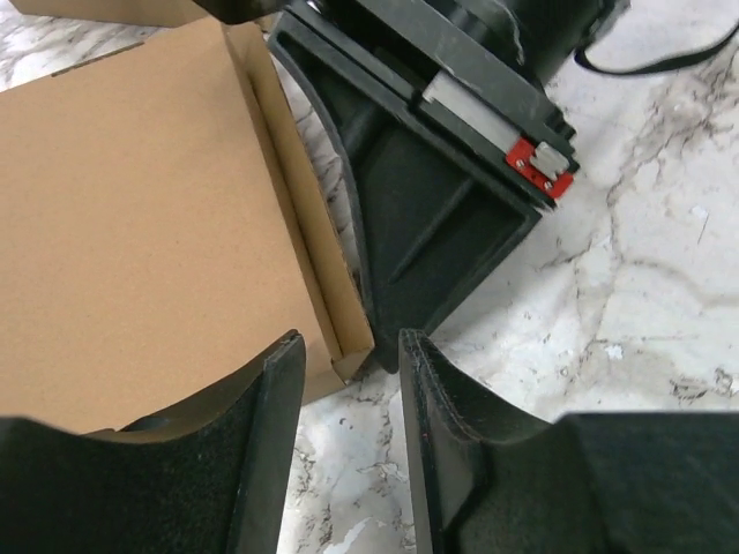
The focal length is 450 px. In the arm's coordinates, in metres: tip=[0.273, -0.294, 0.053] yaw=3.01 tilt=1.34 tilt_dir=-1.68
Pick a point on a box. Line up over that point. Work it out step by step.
Box: pixel (170, 241)
Spot straight below the gripper: (355, 348)
Error right in the image ≈ -0.076 m
Error up in the image ≈ 0.047 m
Image right, in the arm's axes = (cos(yaw), sin(yaw)) = (cos(3.01), sin(3.01)) = (-0.991, 0.131)
Image up, in the arm's axes = (-sin(yaw), cos(yaw)) = (-0.131, -0.991)
Move = error right * image right + error up * image up = -0.076 * (-0.991, 0.131) + 0.047 * (-0.131, -0.991) = (0.069, -0.057) m
Goal = tip + move = (0.273, -0.294) + (0.069, -0.057) = (0.342, -0.351) m
Length of the move = sqrt(0.069^2 + (-0.057)^2) = 0.089 m
Lined up already (within 0.02 m)? 0.089 >= 0.02, so no
